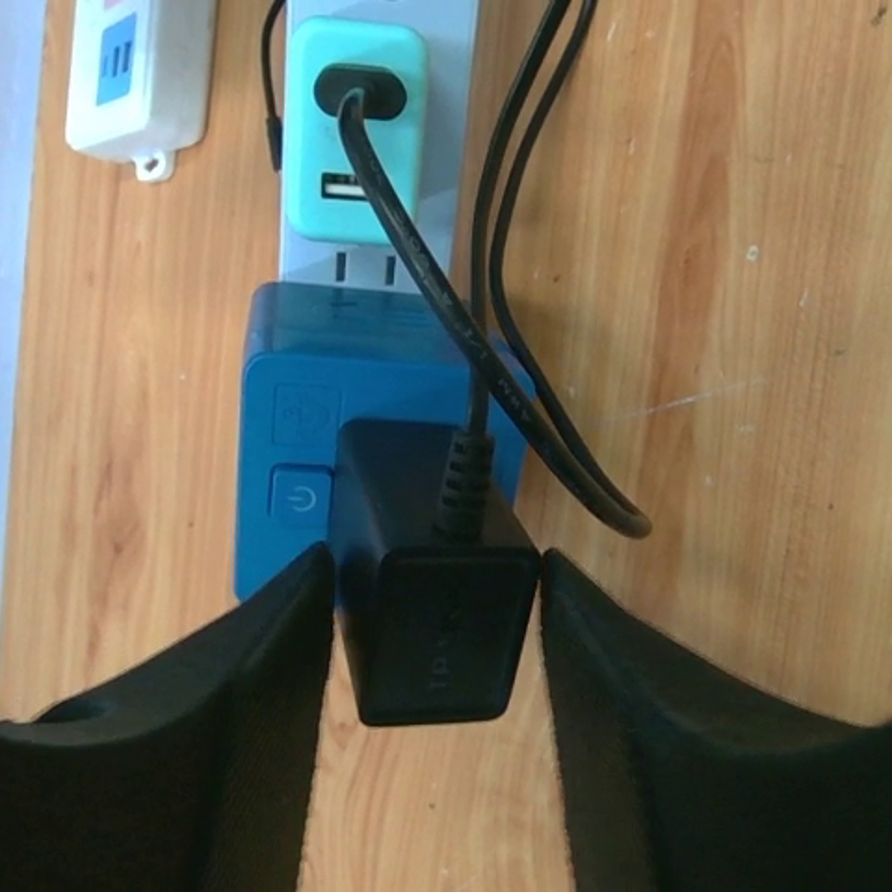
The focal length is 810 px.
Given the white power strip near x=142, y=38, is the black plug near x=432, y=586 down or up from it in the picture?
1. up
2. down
2
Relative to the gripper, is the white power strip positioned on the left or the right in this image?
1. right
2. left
2
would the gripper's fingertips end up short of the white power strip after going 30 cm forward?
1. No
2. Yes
1
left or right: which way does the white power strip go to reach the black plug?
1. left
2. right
2
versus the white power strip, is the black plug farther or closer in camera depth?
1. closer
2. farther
1
